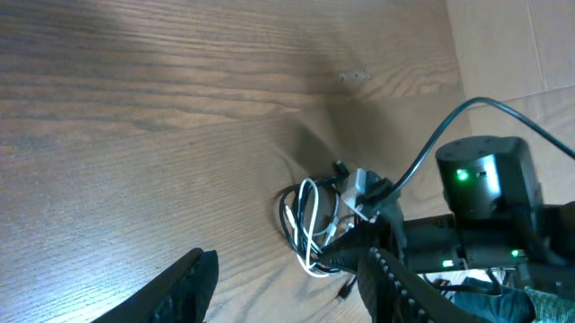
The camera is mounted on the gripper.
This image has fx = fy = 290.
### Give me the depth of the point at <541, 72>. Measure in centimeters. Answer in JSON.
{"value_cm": 68.8}

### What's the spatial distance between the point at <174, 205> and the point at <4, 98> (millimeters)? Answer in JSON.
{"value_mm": 145}

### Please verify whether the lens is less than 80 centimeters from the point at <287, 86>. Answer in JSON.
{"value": true}

